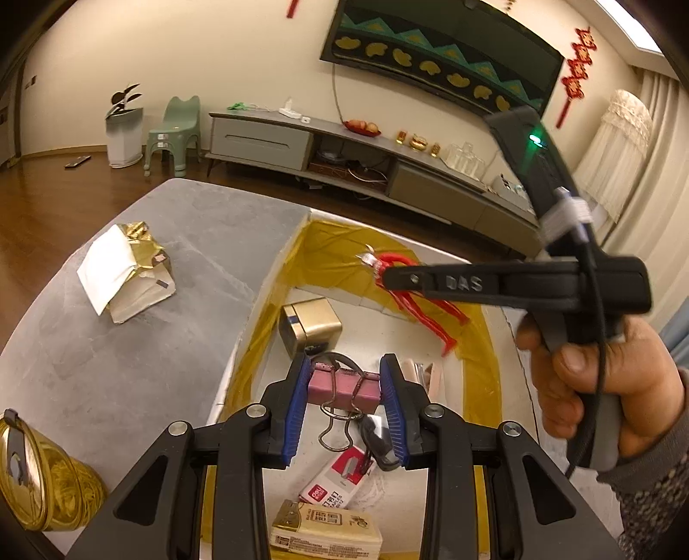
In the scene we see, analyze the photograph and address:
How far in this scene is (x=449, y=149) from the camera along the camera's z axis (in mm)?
1428

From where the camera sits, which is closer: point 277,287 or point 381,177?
point 277,287

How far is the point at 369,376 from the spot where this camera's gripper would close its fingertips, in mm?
17

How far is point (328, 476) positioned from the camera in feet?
0.610

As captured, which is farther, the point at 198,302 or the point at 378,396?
the point at 198,302

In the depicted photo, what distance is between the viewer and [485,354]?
0.246 m

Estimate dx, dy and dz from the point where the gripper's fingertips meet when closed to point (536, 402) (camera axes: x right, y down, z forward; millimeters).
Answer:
(152, 52, 25)

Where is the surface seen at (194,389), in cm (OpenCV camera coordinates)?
(-15.0, 9.8, 22.1)

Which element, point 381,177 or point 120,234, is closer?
point 120,234

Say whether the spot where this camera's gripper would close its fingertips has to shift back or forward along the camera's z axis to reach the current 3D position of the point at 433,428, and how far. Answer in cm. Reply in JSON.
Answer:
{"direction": "back", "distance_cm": 5.9}

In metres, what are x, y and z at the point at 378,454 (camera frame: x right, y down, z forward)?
(0.032, 0.151, 0.211)

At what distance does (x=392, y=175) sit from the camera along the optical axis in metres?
1.333

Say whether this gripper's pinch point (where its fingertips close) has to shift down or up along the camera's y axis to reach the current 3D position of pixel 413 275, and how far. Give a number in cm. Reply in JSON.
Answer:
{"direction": "up", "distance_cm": 4.5}

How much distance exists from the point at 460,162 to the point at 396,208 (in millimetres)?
540

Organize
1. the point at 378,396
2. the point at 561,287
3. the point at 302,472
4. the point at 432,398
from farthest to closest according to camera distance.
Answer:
1. the point at 432,398
2. the point at 302,472
3. the point at 378,396
4. the point at 561,287

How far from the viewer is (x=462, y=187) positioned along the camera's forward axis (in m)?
1.320

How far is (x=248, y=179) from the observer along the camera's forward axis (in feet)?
5.026

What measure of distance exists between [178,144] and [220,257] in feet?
4.907

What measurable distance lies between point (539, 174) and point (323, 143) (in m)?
1.710

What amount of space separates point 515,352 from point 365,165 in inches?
65.34

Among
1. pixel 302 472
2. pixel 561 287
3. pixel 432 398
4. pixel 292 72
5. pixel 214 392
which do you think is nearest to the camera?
pixel 561 287

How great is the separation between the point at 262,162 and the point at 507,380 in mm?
1548

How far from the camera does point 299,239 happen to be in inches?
10.37

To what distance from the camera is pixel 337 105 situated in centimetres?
136.1

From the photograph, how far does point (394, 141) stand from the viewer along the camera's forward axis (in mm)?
1488

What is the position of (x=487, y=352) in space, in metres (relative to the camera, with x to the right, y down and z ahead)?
(0.151, 0.063, 0.244)

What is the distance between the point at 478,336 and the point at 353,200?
4.977ft
